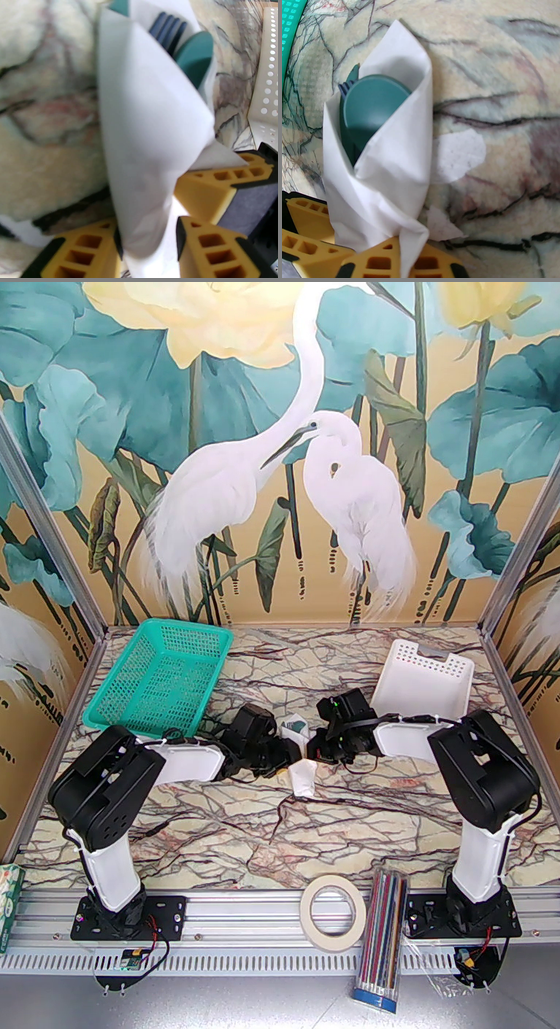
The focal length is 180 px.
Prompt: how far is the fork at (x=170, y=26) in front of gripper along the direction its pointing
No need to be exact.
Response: It's 3 centimeters.

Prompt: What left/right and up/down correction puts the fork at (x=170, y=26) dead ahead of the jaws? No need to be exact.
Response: Needs 2 centimeters to the right and 9 centimeters up to point at the fork at (x=170, y=26).

